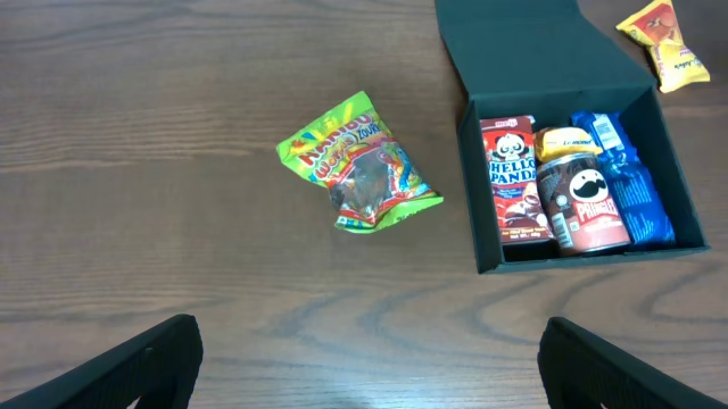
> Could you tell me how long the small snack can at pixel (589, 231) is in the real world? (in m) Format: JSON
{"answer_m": 0.103}
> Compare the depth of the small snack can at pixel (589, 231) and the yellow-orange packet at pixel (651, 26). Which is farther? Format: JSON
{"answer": "yellow-orange packet"}
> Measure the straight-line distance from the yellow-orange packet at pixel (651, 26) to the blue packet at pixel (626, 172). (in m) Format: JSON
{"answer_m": 0.226}
